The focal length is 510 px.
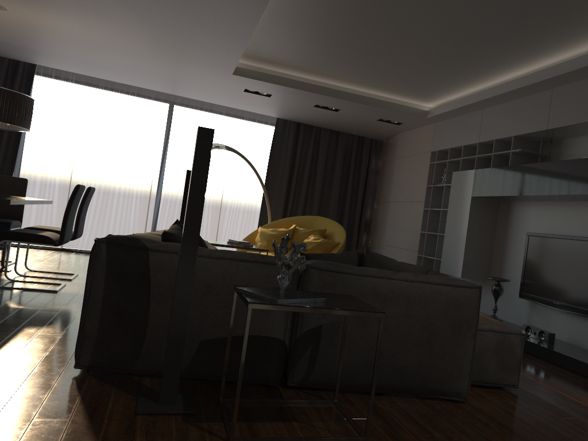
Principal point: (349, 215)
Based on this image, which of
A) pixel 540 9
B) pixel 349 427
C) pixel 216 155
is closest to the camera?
pixel 349 427

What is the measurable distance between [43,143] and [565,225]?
694cm

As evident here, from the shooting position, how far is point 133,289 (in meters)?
2.54

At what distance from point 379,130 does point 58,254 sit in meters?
4.99

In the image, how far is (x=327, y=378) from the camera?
273 centimetres

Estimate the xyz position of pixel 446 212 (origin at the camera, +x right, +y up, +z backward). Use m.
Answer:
(1.25, 0.04, -6.54)

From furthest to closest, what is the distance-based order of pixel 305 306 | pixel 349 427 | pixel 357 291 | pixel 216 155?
pixel 216 155, pixel 357 291, pixel 349 427, pixel 305 306

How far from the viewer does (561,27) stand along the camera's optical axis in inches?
156

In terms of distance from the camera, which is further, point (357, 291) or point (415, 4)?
point (415, 4)

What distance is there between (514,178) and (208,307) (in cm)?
368

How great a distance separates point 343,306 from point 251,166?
5.29 meters

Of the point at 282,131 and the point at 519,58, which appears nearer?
the point at 519,58

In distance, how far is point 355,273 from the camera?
279cm

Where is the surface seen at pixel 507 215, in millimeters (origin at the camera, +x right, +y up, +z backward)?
(1832, 5, -5845)

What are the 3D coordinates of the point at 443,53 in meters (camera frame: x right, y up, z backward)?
(0.90, 1.56, -4.85)

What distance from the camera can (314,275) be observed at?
2729mm

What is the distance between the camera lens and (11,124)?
4542 mm

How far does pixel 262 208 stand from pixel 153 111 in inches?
88.0

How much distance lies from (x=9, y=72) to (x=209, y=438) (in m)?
6.95

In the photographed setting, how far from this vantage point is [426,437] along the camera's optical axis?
7.62ft

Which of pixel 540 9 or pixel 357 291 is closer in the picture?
pixel 357 291

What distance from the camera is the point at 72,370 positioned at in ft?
8.41

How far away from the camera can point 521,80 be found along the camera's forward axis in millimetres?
4987
